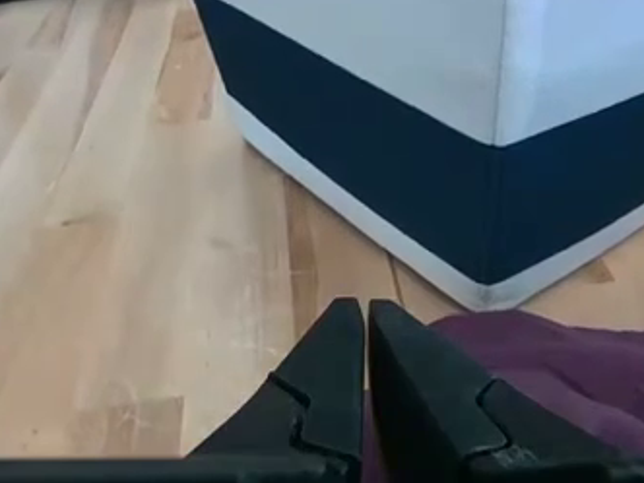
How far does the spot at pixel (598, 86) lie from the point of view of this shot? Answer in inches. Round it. 7
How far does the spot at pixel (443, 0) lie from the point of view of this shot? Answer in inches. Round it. 7
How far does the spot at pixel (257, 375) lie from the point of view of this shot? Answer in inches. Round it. 10
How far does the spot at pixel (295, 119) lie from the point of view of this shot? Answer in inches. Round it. 12
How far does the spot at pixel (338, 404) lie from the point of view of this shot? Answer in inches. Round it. 3
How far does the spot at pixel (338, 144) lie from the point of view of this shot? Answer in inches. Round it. 11
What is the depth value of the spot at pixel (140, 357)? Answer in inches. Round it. 10
